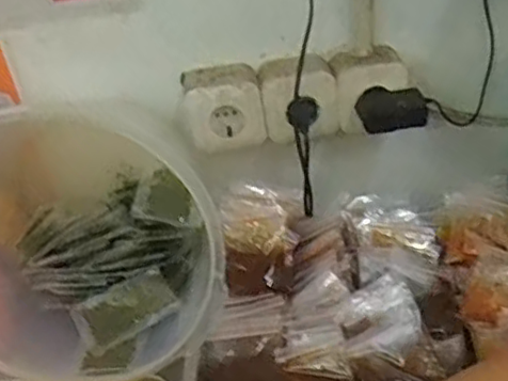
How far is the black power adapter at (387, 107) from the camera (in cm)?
72.4
